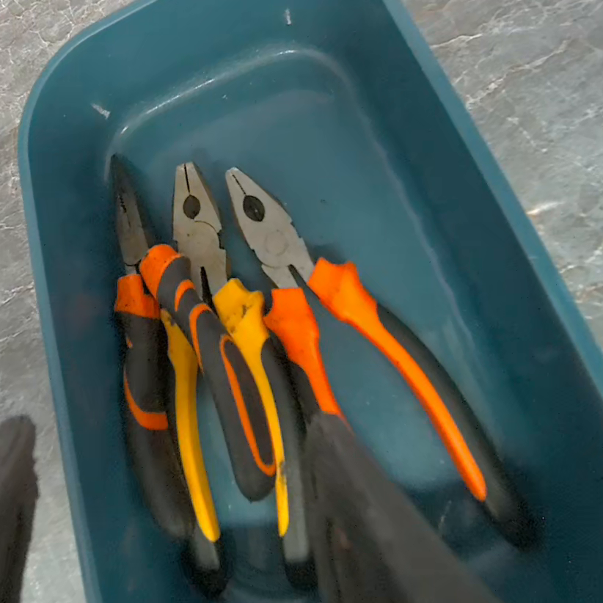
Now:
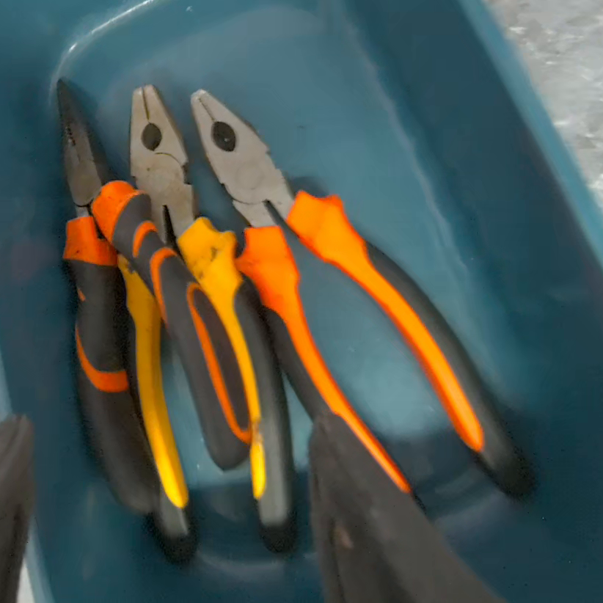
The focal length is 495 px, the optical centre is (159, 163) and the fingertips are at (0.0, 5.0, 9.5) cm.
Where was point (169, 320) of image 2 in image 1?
[205, 367]
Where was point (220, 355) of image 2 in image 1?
[248, 399]
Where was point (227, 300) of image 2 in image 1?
[255, 352]
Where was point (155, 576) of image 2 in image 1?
out of view
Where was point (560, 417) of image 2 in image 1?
[555, 470]
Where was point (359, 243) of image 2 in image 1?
[371, 305]
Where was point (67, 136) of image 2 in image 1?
[119, 204]
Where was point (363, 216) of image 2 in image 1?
[376, 282]
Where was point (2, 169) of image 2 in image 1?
[65, 232]
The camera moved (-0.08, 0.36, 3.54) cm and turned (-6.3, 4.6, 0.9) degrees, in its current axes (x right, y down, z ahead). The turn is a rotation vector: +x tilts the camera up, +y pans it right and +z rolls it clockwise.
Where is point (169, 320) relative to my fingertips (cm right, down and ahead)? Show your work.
Match in image 1: (205, 367)
Lens distortion: small, but non-square pixels can throw off triangulation
Depth ≈ 16.3 cm
Right of the camera ≈ 0.3 cm
Down from the camera ≈ 4.8 cm
From the fingertips = (right, down, depth) − fingertips = (0.3, 4.8, 16.3) − (0.0, 5.0, 9.5) = (0.3, -0.2, 6.8) cm
Between the fingers? no
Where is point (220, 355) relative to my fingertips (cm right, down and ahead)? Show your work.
Match in image 1: (248, 399)
Lens distortion: small, but non-square pixels can throw off triangulation
Depth ≈ 16.2 cm
Right of the camera ≈ 2.0 cm
Down from the camera ≈ 5.9 cm
From the fingertips = (right, down, depth) − fingertips = (2.0, 5.9, 16.2) − (0.0, 5.0, 9.5) = (2.0, 0.9, 6.7) cm
Between the fingers? no
